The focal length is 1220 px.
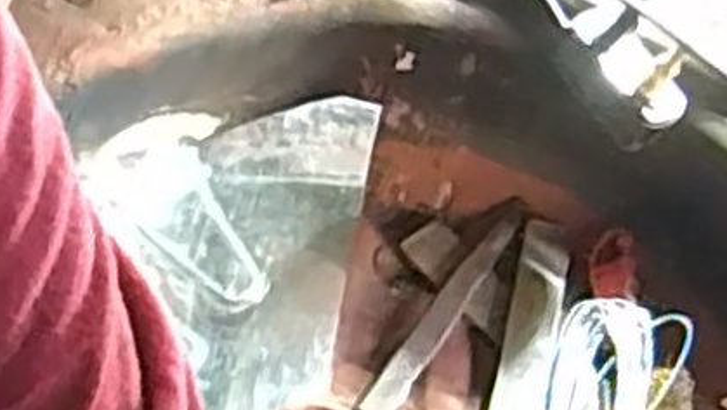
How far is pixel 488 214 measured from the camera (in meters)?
0.94

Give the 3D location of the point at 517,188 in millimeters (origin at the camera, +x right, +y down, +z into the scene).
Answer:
(120, -13, 944)

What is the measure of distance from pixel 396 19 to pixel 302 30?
0.07m

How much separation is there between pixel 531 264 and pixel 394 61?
0.18m

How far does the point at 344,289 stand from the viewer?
905mm

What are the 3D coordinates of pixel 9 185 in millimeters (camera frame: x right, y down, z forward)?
(-82, -5, 287)

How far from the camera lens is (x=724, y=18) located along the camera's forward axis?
869mm

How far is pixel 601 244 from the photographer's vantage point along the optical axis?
2.999 ft

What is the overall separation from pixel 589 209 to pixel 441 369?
7.34 inches

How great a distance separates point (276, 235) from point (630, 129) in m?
0.27

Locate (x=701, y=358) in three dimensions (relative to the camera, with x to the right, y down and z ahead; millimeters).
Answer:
(253, 115, 904)

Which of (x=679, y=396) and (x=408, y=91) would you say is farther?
(x=408, y=91)

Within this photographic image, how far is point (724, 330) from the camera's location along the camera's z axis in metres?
0.91

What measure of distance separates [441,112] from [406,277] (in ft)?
0.42

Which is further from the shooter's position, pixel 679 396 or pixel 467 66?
pixel 467 66

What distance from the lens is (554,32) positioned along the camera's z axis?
2.685 ft

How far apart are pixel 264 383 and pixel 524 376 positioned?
7.00 inches

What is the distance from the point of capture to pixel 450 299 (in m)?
0.88

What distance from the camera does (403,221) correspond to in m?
0.94

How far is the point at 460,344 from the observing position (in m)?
0.86
